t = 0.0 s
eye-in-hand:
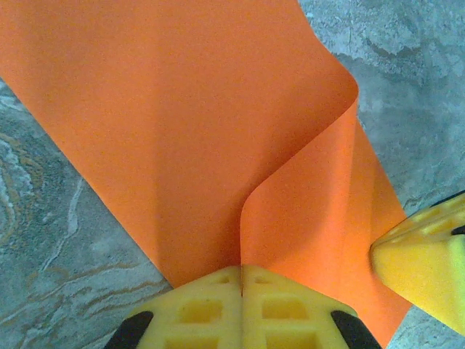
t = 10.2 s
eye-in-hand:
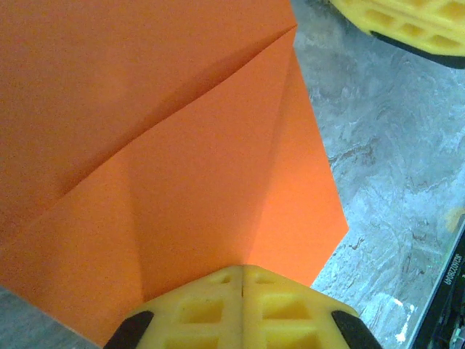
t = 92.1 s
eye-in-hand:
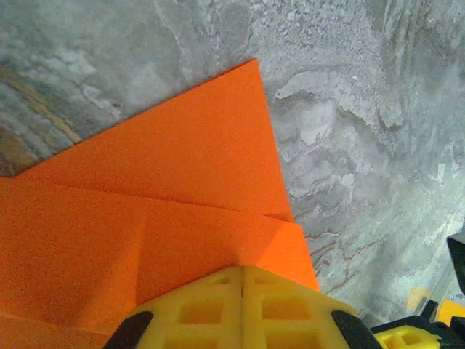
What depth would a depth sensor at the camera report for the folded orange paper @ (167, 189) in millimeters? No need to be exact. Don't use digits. Sixty-seven millimetres.
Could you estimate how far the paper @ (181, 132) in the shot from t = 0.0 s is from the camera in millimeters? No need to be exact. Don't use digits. Eighty-eight millimetres.
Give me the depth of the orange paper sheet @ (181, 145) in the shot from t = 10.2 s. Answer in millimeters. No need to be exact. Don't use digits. Seventy-three millimetres.
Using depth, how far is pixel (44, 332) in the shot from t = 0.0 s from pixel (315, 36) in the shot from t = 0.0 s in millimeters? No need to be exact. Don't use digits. One hundred thirty millimetres.
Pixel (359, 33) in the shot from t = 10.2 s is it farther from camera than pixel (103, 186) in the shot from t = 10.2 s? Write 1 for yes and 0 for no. 1
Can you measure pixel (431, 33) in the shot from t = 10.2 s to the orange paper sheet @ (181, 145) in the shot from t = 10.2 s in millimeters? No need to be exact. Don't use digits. Ninety-one millimetres.
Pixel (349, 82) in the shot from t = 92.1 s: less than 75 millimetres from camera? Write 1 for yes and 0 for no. 0
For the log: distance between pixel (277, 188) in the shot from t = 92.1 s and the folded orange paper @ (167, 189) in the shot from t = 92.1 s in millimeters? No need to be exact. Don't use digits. Forty-one millimetres.
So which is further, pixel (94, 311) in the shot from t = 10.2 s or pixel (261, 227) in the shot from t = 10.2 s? Pixel (261, 227) in the shot from t = 10.2 s.
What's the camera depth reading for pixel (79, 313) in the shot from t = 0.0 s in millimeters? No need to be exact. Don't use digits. Seventy-five millimetres.
